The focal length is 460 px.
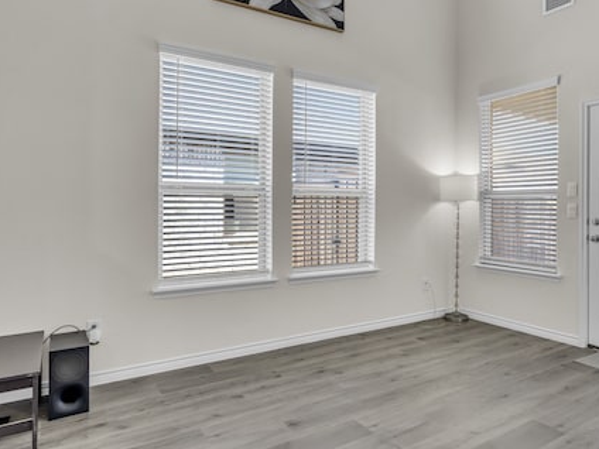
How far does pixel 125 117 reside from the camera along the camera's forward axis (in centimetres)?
337

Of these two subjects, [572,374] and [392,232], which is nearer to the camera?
[572,374]

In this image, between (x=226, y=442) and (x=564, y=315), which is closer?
(x=226, y=442)

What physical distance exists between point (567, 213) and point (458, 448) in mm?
2489

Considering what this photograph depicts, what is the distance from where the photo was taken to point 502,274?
4428 millimetres

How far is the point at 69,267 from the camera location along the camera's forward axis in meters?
3.26

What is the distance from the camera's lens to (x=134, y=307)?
345cm

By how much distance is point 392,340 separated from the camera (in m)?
4.12

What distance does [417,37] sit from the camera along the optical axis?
4602 millimetres

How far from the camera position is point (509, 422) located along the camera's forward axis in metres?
2.51

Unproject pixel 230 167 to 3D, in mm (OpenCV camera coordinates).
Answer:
(-524, -455, 3742)

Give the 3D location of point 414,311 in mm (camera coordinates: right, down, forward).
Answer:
(1204, 900, 4733)

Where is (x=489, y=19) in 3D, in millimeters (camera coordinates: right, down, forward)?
(1940, -2101, 4464)

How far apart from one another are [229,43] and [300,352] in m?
2.54

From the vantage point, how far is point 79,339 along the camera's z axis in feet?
10.1

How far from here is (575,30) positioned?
3678 mm

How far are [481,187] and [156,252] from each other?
317 centimetres

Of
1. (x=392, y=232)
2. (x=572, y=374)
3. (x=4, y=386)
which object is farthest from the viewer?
(x=392, y=232)

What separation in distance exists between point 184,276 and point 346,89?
2.16 m

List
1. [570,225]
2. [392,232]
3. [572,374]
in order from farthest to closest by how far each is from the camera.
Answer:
[392,232], [570,225], [572,374]

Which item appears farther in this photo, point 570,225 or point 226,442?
point 570,225

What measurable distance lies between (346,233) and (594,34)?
2728 millimetres

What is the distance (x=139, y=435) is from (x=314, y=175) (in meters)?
2.37
